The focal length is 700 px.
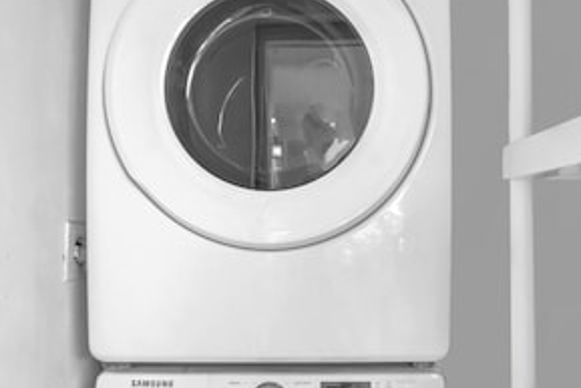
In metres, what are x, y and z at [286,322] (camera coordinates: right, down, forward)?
(-0.01, 0.24, 1.29)

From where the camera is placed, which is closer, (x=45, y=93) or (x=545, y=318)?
(x=45, y=93)

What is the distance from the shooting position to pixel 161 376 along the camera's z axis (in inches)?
51.3

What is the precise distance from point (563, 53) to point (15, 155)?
1.31m

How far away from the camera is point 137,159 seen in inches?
51.9

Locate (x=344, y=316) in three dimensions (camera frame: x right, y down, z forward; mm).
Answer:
(102, 231, 1293)

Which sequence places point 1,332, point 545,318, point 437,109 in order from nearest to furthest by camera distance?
point 1,332 < point 437,109 < point 545,318

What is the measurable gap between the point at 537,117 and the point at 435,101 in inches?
22.5

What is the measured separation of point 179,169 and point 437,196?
482mm

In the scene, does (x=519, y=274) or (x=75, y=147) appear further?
(x=75, y=147)

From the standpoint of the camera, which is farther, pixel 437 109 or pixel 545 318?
pixel 545 318

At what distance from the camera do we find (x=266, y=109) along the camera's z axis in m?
1.40

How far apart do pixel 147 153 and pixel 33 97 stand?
214 mm

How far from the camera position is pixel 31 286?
4.01 feet

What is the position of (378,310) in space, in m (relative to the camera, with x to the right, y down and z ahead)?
(0.17, 0.22, 1.30)

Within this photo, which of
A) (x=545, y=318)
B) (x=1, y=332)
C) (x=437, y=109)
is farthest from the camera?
(x=545, y=318)

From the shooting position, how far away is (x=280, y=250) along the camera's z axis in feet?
4.28

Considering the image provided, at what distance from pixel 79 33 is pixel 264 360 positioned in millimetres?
758

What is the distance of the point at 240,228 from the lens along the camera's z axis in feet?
4.25

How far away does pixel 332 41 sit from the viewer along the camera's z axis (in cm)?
139

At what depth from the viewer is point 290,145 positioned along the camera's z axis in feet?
4.53

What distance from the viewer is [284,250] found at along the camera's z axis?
4.28 ft

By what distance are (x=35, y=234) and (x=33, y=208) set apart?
0.15ft
